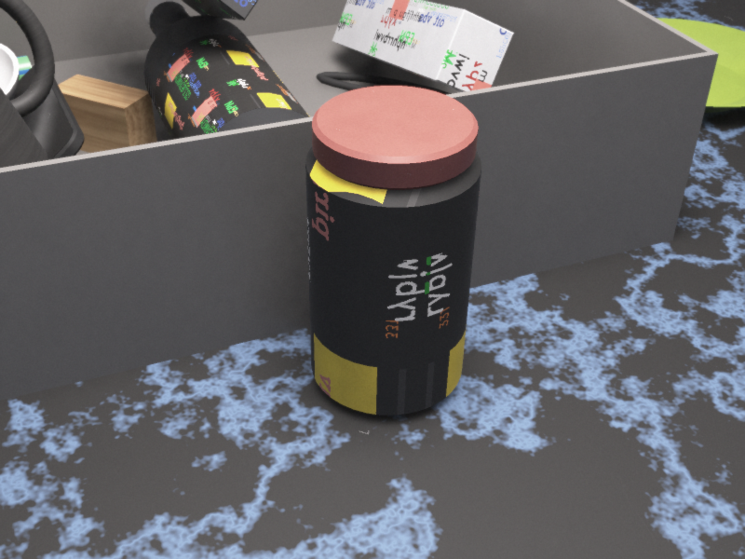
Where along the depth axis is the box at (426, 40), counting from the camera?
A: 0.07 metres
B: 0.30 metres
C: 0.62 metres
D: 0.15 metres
C
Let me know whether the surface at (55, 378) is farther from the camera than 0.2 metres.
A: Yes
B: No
A
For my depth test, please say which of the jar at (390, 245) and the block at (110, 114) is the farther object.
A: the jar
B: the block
B
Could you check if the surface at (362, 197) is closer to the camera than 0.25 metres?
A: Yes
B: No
B
